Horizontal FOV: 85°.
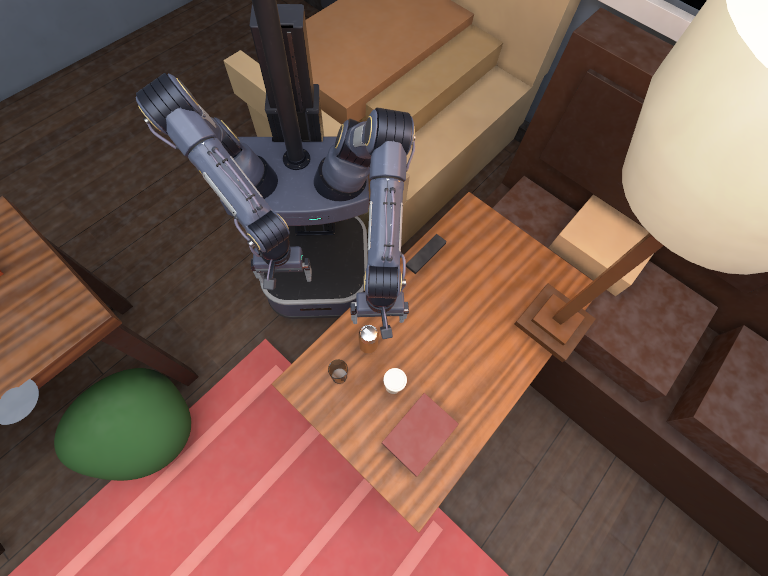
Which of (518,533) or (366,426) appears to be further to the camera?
(518,533)

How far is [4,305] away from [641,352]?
2008mm

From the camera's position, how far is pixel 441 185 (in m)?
2.07

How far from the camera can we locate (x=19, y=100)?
2519 millimetres

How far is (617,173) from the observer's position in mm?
1471

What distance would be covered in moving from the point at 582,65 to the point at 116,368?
2199mm

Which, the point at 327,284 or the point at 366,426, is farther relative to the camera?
the point at 327,284

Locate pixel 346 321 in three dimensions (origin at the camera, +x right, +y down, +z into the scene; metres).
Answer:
(-0.129, 0.115, 1.436)

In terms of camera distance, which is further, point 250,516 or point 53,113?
point 53,113

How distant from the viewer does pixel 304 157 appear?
135.5 centimetres

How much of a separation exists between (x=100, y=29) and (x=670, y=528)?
4090 mm

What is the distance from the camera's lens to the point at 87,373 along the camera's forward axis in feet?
6.16

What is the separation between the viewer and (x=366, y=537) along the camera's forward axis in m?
1.65

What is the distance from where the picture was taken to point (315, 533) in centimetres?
164.3

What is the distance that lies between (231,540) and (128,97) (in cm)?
254.2

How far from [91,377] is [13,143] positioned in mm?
1550

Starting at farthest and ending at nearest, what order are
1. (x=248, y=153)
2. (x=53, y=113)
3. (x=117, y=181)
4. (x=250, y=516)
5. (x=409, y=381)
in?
(x=53, y=113) > (x=117, y=181) > (x=250, y=516) > (x=409, y=381) > (x=248, y=153)

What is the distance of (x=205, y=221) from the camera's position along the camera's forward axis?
2.23m

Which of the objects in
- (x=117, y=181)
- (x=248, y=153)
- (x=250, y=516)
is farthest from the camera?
(x=117, y=181)

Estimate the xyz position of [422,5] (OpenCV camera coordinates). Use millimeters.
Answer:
(195, -1430, 2120)

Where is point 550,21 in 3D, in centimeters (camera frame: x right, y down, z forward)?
(74.9, -120.0, 188.5)

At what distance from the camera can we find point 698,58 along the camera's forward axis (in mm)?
562

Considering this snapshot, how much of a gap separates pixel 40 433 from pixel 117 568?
0.66m
